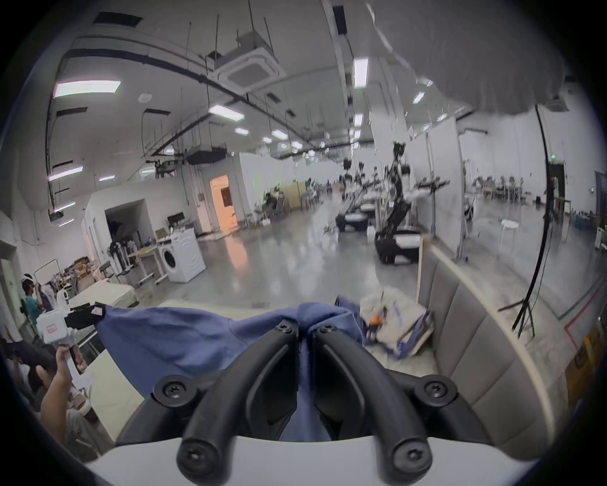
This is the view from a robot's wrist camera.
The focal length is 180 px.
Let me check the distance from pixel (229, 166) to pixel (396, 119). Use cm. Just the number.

624.9

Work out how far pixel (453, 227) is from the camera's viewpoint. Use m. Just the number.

1.923

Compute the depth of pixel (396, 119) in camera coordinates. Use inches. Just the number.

163.0

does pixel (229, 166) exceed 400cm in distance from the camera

Yes.

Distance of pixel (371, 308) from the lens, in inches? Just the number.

31.0

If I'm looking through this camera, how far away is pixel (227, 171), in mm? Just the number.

6492

